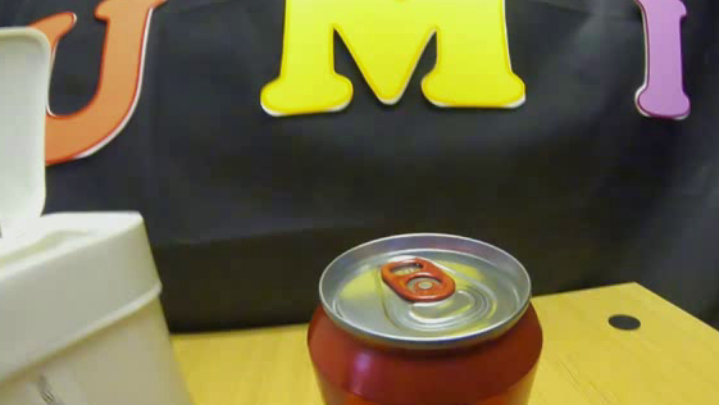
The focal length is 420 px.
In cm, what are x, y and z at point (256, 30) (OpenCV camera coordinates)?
(-14.3, -26.5, 49.5)

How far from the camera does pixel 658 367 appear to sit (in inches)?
14.41

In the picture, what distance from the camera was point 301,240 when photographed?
545 mm

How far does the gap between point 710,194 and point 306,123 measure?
703 mm

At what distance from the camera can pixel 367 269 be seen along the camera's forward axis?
0.102 m

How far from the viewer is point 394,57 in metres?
0.514

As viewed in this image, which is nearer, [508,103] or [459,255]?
[459,255]

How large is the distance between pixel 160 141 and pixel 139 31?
0.194 metres

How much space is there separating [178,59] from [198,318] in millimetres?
417

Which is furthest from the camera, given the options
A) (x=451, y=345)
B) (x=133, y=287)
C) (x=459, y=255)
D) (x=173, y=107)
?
(x=173, y=107)

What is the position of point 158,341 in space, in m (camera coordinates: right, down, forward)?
(-0.115, 0.079, 0.196)

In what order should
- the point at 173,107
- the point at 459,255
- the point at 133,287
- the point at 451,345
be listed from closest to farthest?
the point at 451,345
the point at 459,255
the point at 133,287
the point at 173,107

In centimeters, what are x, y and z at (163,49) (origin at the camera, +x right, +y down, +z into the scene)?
(-27.1, -24.7, 48.0)

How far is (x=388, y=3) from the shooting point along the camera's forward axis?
50.3 centimetres

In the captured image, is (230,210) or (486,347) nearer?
(486,347)

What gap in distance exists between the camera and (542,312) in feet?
1.805

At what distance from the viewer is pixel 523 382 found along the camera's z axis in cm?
8.1

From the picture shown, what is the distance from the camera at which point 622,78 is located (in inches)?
20.73

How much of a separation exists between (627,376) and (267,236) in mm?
499

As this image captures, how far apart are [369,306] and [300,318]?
0.531 metres

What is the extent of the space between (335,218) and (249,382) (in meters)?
0.264

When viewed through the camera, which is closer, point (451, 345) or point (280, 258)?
point (451, 345)

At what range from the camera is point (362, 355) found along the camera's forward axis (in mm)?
82
